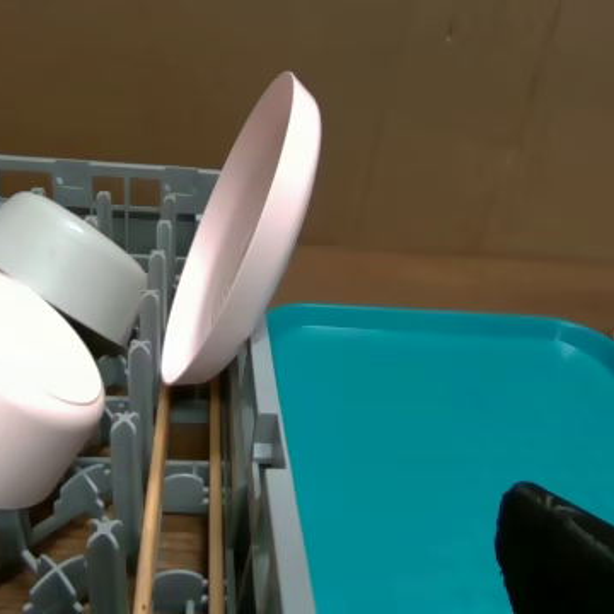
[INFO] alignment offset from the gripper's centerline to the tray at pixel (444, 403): right 15 centimeters, down 16 centimeters
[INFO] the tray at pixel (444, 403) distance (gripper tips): 33 centimeters
